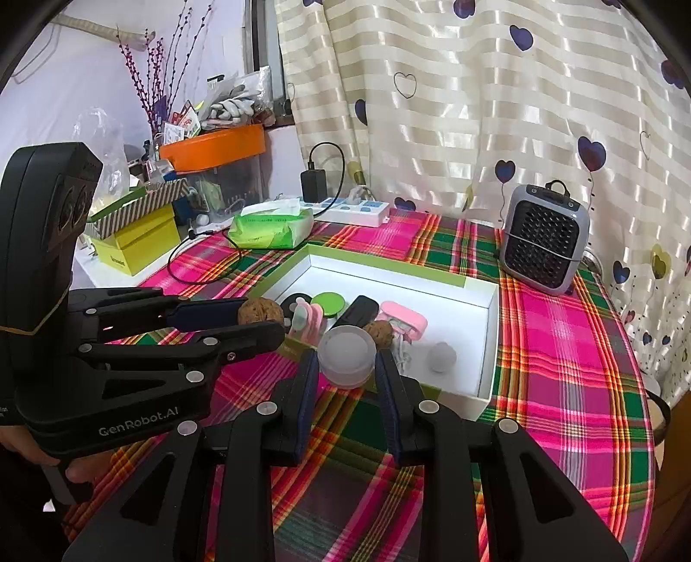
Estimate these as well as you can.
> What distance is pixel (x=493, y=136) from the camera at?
approx. 34.4cm
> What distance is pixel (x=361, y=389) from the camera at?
approx. 20.9cm
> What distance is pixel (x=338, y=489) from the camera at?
approx. 14.2cm
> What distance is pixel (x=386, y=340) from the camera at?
approx. 22.6cm
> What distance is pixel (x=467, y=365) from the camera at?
approx. 21.6cm
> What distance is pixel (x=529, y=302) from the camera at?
approx. 27.9cm
